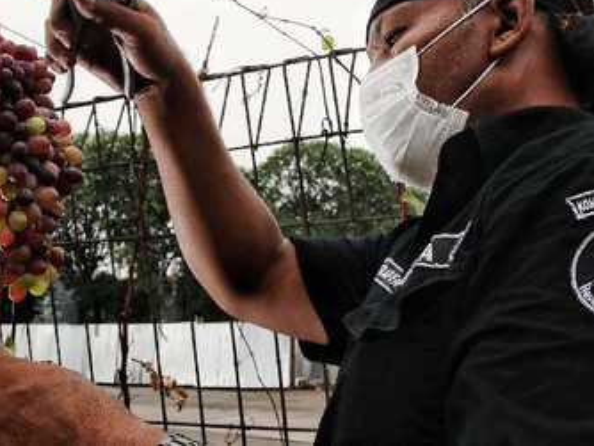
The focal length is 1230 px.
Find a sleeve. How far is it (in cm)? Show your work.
Pixel: (337, 283)
Edge pixels: (319, 361), (347, 237)
Size in pixels = sqrt((347 - 319)^2 + (361 - 237)^2) = 127 px
Actual size ≈ 12.7 cm
Distance from the camera = focal length * actual size / size in pixels = 1230 * 12.7 / 127 = 123.0 cm
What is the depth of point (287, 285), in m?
1.235
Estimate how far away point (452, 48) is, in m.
1.027
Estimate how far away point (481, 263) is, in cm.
79.1
